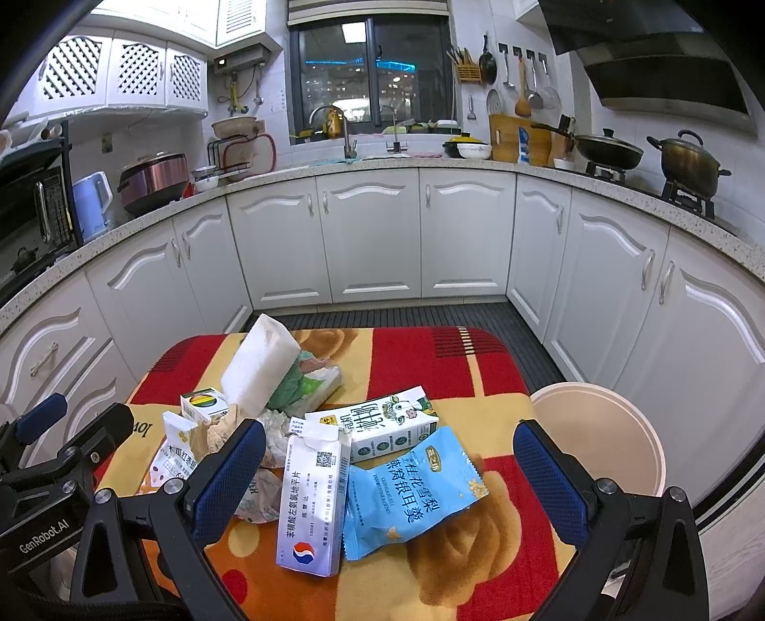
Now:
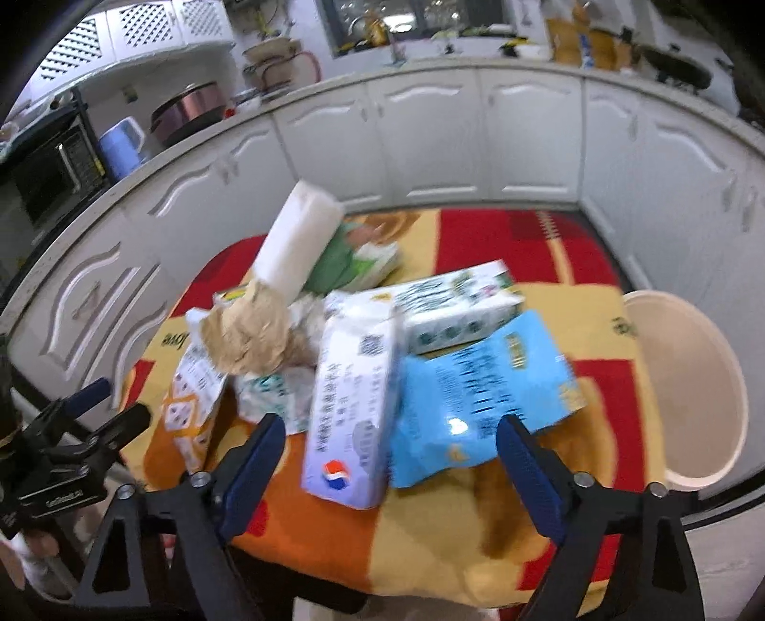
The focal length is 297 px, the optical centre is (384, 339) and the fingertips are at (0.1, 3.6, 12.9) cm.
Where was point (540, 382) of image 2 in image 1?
[451, 480]
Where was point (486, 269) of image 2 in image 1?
[410, 394]
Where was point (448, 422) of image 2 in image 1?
[384, 512]
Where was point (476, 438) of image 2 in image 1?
[406, 522]
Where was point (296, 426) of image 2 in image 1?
[266, 517]
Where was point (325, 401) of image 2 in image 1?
[291, 499]
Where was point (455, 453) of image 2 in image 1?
[391, 534]
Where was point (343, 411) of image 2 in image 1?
[305, 506]
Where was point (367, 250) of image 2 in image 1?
[315, 372]
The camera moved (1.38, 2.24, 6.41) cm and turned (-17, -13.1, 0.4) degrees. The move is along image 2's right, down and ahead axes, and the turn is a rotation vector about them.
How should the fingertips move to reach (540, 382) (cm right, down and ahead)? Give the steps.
In image 1: (451, 480)
Lens distortion: too large to triangulate
Depth by eye ≈ 14.8 cm
Right of the camera ≈ 8.7 cm
Down from the camera ≈ 2.4 cm
Offset = (right, down, depth) - fingertips = (8.7, 2.4, 14.8) - (0.1, 3.6, 12.9) = (8.6, -1.2, 1.9) cm
Between the fingers? no
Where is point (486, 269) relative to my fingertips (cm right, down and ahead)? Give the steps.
In image 1: (410, 394)
Lens distortion: too large to triangulate
Depth by eye ≈ 20.7 cm
Right of the camera ≈ 7.6 cm
Down from the camera ≈ -5.2 cm
Offset = (right, down, depth) - fingertips = (7.6, -5.2, 20.7) - (0.1, 3.6, 12.9) = (7.5, -8.8, 7.8) cm
Between the fingers? no
